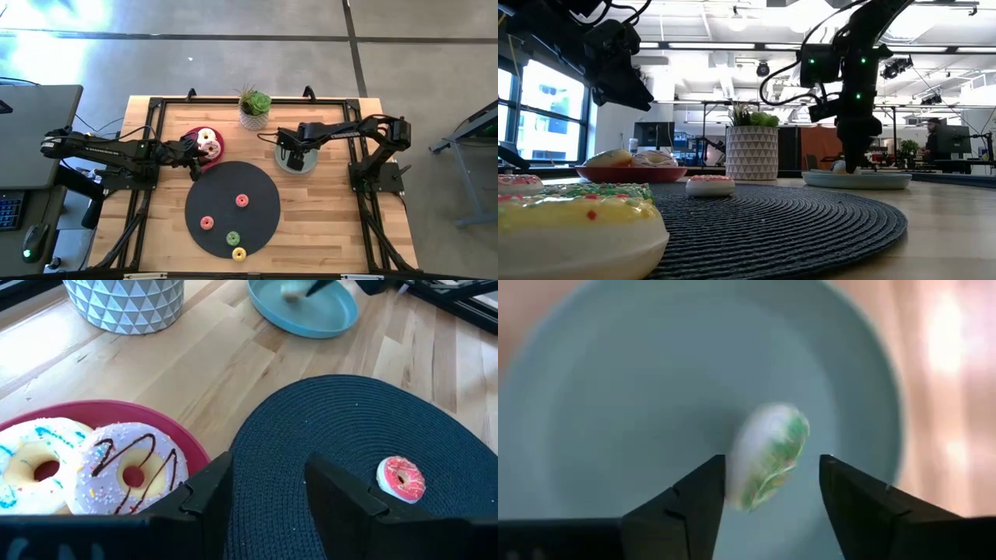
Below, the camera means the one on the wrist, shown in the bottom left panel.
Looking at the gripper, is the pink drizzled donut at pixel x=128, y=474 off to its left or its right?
Left
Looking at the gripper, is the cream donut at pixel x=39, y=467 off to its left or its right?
Left
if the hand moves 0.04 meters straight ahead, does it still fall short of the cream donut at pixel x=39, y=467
Yep
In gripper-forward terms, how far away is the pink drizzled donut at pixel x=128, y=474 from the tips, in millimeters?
60 millimeters
